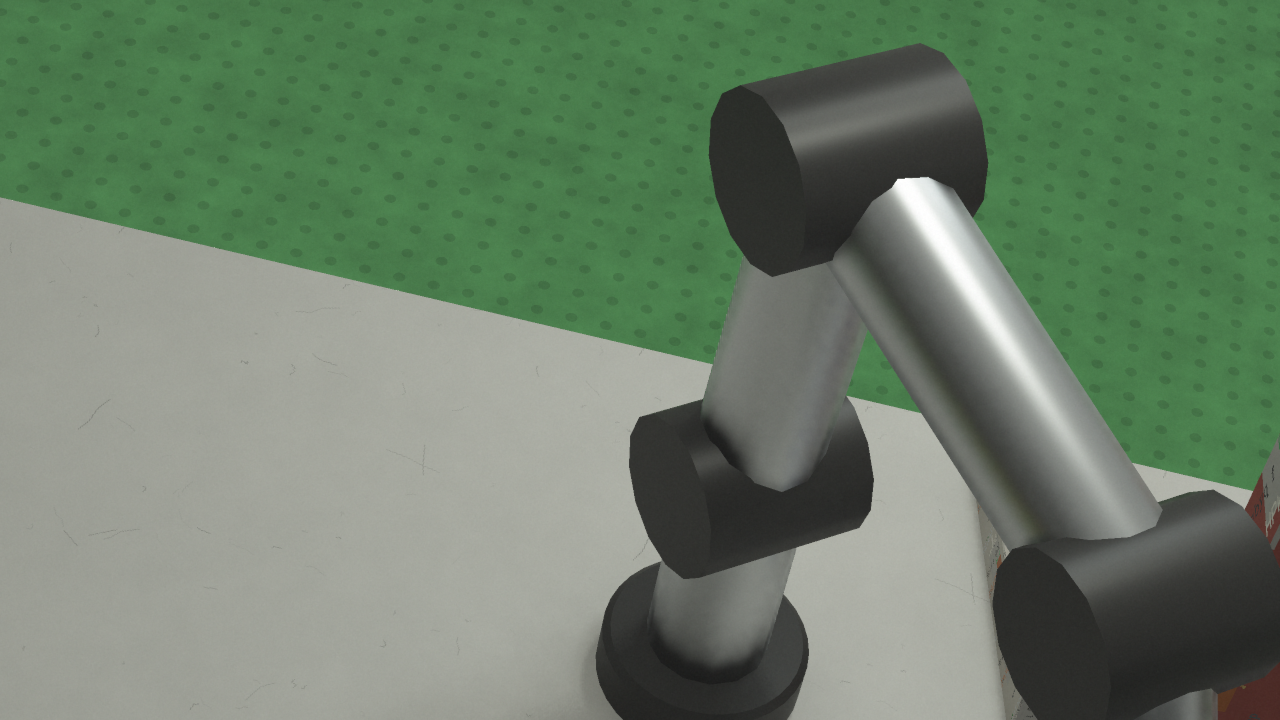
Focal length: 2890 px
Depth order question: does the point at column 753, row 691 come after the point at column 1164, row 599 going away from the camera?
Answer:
Yep
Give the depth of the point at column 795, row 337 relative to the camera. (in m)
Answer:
1.35 meters
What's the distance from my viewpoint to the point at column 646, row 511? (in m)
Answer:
1.48 meters
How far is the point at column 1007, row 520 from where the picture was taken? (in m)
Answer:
1.25 meters
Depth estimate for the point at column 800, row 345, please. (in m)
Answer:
1.35 meters
